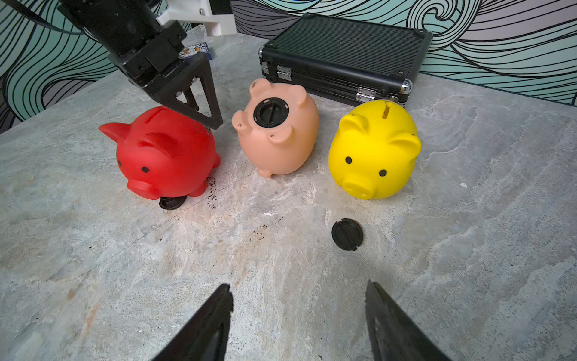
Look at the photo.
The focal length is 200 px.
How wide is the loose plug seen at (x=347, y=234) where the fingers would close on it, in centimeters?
3.8 cm

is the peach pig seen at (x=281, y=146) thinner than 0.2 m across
yes

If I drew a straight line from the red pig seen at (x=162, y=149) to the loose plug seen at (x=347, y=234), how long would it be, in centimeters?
23.8 cm

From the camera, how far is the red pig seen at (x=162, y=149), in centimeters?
23.1 cm

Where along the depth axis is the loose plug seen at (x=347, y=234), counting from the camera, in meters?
0.252 m

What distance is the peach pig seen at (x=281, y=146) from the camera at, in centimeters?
23.8 cm

